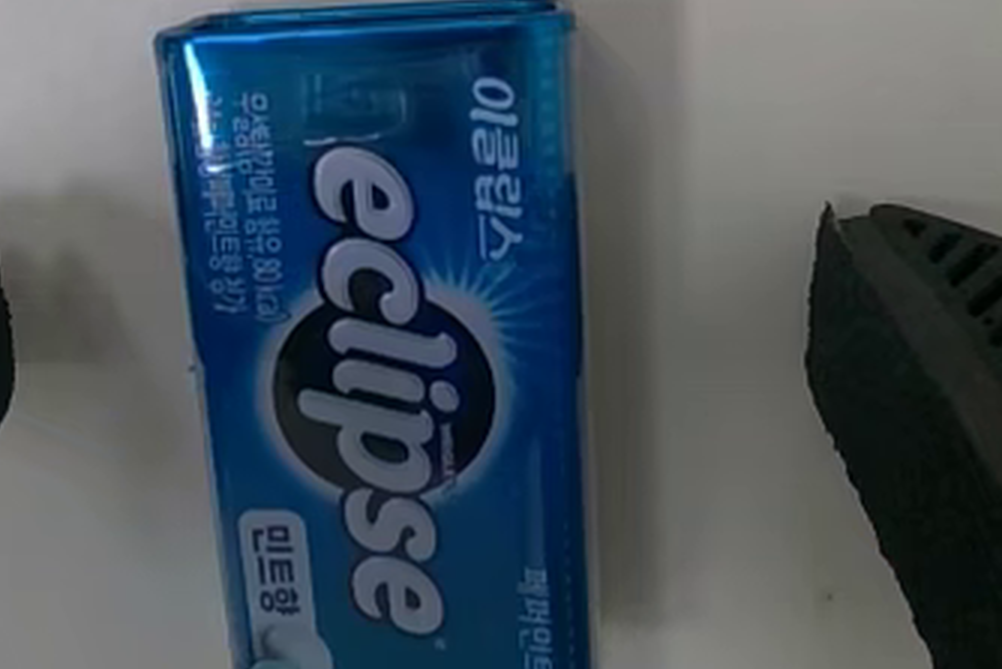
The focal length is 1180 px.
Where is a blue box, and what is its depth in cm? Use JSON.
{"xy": [376, 193], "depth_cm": 10.6}
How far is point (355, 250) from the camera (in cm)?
10.8
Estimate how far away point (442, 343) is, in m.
0.109
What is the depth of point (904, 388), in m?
0.091
